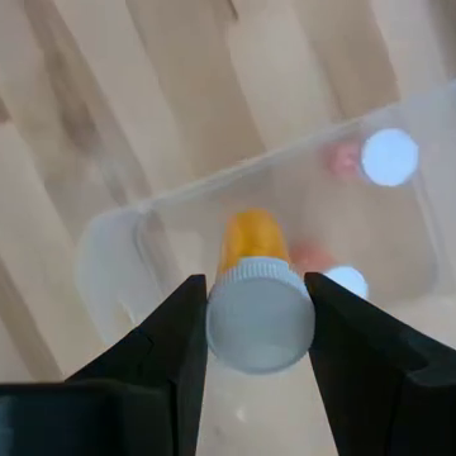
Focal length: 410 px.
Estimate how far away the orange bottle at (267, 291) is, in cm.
8.9
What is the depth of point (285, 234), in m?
0.259
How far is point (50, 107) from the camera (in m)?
0.243
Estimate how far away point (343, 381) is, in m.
0.079
